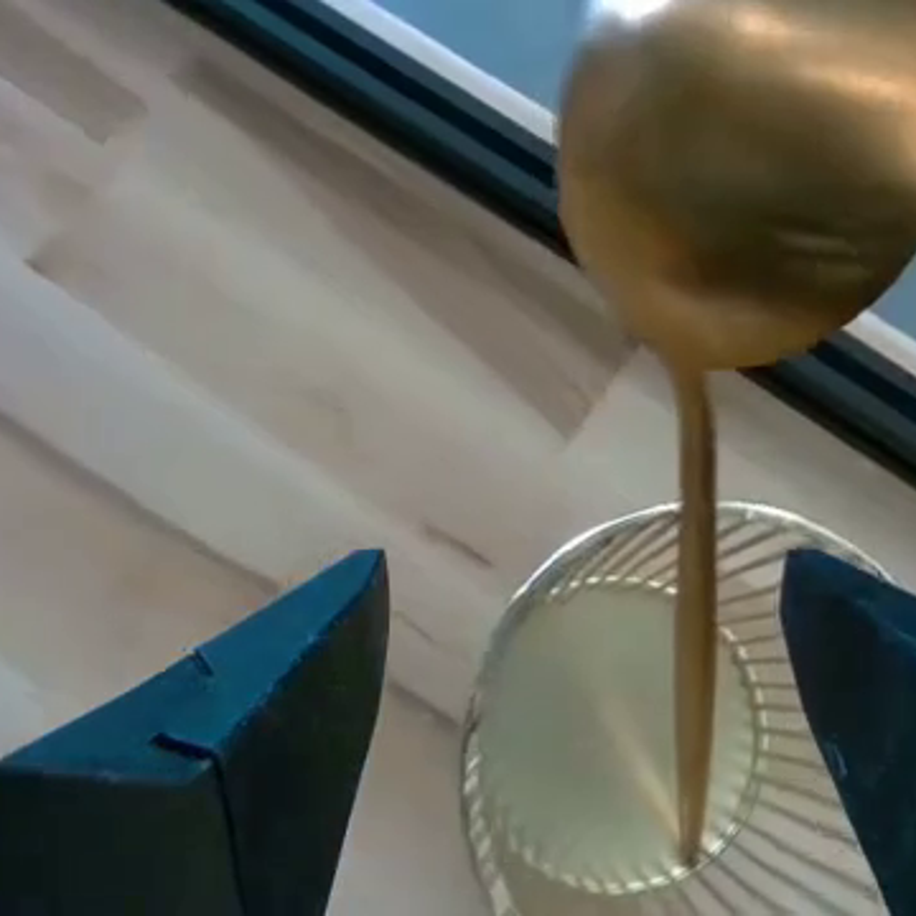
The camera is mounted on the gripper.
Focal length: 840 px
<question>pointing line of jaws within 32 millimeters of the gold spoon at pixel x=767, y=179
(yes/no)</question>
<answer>no</answer>
